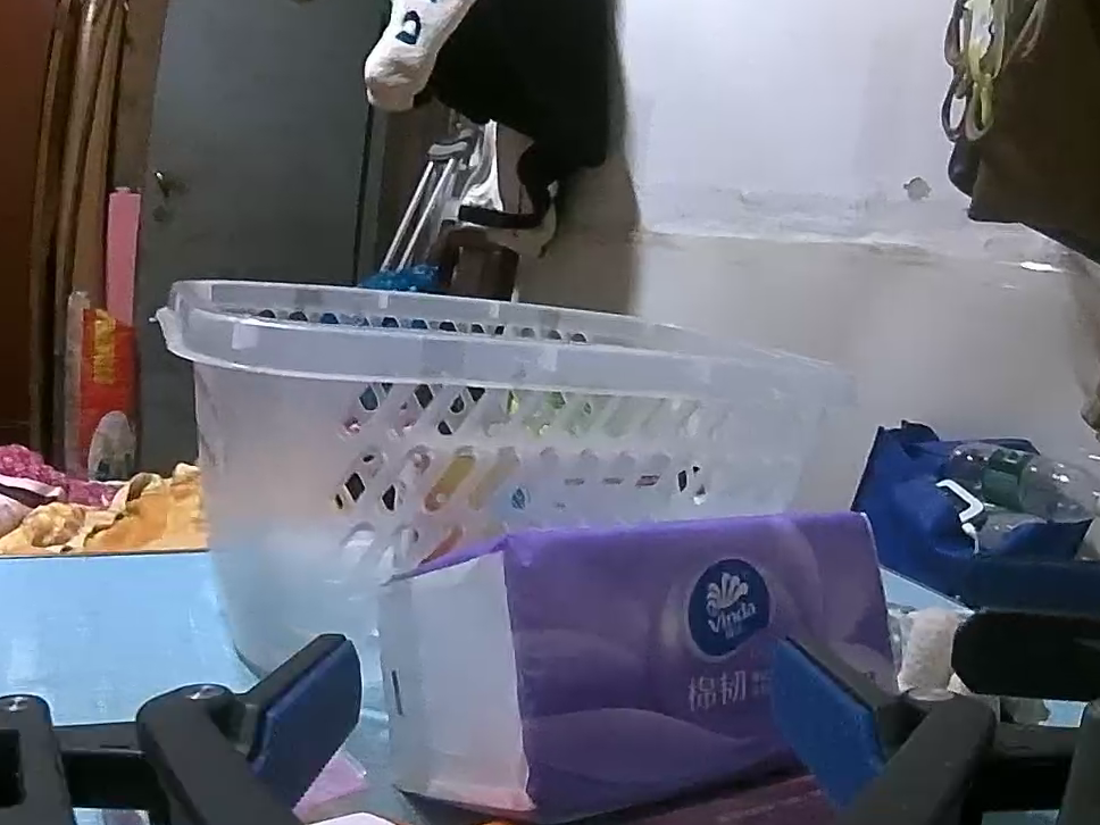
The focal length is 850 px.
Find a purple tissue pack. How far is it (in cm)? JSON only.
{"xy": [566, 673], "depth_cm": 17.6}
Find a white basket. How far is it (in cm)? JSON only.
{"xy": [371, 432], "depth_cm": 26.2}
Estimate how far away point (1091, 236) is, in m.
0.587
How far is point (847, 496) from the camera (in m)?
1.033
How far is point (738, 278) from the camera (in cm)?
119.3
